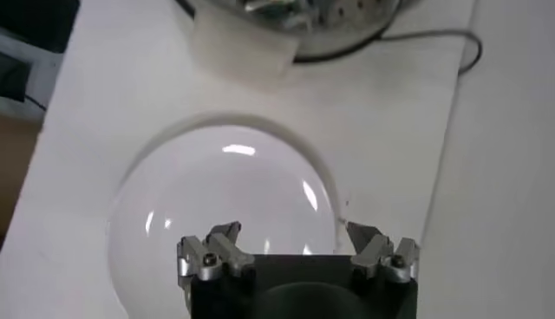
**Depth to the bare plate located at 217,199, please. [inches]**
It's 16.2 inches away.

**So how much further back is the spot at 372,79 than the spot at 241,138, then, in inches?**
The gap is 2.4 inches.

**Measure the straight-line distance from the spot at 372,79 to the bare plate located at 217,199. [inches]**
Somewhere around 12.4 inches.

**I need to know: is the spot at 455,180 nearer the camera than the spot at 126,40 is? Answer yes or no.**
No

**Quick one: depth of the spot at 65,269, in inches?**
I'd say 14.7 inches.

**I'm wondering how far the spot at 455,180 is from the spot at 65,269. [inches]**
Around 23.1 inches.

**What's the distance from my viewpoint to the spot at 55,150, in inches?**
That's 14.8 inches.

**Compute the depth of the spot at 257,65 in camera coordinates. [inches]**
Somewhere near 16.9 inches.

